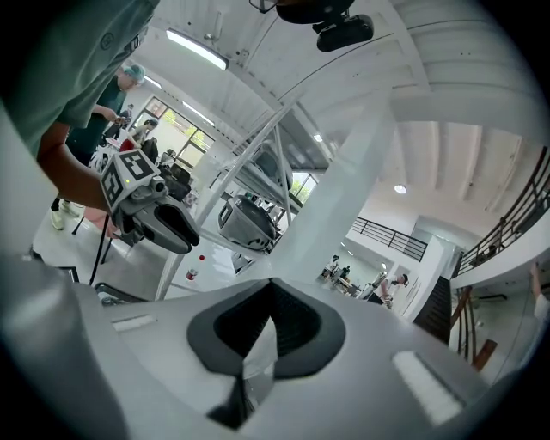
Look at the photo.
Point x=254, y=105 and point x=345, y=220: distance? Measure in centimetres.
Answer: 282.9 centimetres
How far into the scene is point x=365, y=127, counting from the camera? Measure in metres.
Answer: 0.678 metres
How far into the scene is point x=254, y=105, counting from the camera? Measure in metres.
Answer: 2.139 metres
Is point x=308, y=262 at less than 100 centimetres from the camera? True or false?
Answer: True
